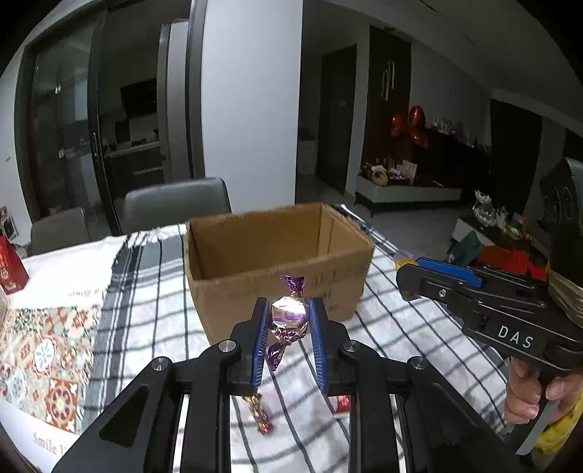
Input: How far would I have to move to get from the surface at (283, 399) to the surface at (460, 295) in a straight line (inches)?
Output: 9.8 inches
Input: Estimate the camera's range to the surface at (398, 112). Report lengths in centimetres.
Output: 206.9 centimetres
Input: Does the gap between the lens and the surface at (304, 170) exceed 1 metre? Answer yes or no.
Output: yes
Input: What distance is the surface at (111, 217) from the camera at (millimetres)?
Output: 1233 millimetres
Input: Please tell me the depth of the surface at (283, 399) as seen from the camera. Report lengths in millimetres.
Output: 243 millimetres
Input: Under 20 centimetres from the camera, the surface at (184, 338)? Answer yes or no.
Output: no
